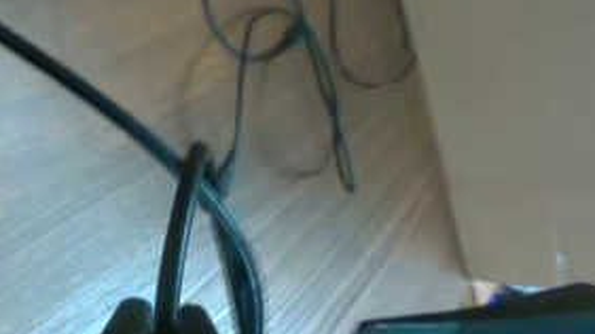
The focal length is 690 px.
Would you say the surface at (335, 91) or the surface at (392, 113) is farther from the camera? Answer in a sentence.
Checking the surface at (335, 91) against the surface at (392, 113), the farther from the camera turns out to be the surface at (392, 113).
From the camera, how far is the surface at (293, 130)? Answer in a sentence.
From where the picture was taken, the surface at (293, 130) is about 59.6 cm away.
Which is closest to the camera between the surface at (350, 45) and the surface at (435, 157)? Answer in a sentence.
Looking at the surface at (350, 45) and the surface at (435, 157), the camera sits closer to the surface at (350, 45).
depth check: the surface at (458, 265) beyond the surface at (498, 60)?
yes
